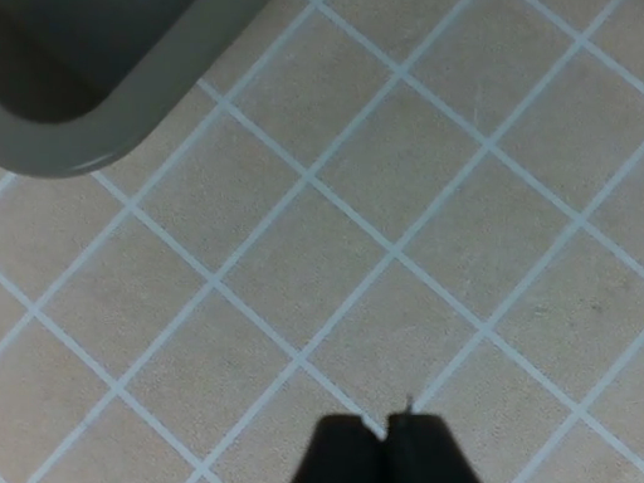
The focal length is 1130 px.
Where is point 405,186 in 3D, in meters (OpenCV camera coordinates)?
(0.028, -0.018, 0.380)

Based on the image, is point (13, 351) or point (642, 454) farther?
point (13, 351)

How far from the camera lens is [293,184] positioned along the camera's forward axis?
0.385 metres

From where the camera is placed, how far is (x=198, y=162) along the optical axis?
390 millimetres

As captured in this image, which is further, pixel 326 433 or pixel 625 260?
pixel 625 260

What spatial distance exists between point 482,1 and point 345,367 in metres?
0.133

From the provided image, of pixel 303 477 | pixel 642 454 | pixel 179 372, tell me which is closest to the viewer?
pixel 303 477

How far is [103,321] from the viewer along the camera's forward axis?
0.386 m

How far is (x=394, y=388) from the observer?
1.214 ft

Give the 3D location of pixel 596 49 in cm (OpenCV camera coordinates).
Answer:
(9.2, -6.5, 37.8)

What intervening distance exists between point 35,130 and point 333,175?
0.371 feet

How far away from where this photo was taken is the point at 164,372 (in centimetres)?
38.1

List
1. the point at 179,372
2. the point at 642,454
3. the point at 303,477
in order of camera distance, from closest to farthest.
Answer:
the point at 303,477
the point at 642,454
the point at 179,372

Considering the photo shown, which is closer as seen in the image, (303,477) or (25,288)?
(303,477)

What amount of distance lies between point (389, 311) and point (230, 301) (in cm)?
5.3

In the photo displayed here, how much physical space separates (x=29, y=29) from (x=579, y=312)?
213mm

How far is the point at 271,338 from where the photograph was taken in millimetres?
378

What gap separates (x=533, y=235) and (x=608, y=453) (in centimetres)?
7.3

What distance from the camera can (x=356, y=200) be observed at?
0.381m

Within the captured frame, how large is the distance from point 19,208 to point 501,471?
0.609 ft

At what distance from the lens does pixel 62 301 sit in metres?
0.389

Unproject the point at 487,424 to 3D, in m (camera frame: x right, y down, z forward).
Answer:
(0.053, 0.059, 0.365)

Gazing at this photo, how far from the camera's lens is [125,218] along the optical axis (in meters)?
0.390
